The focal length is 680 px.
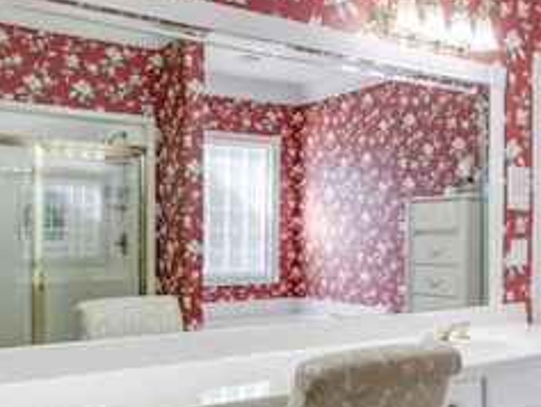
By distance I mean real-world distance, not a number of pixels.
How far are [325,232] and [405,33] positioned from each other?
884 mm

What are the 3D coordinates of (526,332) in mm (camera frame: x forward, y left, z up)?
(2894, -1099, -554)

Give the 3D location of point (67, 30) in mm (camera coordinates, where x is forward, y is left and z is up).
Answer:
(2044, 597, 508)

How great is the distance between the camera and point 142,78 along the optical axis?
2.17m

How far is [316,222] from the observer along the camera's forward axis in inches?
101

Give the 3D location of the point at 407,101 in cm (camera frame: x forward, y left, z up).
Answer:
(286, -58, 42)

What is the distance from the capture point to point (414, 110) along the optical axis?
9.45ft

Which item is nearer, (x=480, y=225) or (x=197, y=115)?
(x=197, y=115)

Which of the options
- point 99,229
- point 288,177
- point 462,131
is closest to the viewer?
point 99,229

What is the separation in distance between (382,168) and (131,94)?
3.65 ft

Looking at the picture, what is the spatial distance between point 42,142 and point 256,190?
2.48 ft

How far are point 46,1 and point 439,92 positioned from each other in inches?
66.5

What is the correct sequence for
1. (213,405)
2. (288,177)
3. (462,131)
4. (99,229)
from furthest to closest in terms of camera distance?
1. (462,131)
2. (288,177)
3. (99,229)
4. (213,405)

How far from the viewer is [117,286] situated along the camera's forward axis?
209 centimetres

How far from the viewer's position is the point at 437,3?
284 centimetres

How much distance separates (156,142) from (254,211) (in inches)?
17.6

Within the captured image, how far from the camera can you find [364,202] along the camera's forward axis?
270cm

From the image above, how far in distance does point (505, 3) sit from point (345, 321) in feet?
5.53

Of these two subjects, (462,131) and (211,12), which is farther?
(462,131)

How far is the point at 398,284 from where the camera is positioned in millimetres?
2784

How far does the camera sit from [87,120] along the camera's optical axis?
6.78 ft

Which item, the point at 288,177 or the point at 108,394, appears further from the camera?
the point at 288,177

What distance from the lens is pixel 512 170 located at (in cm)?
315
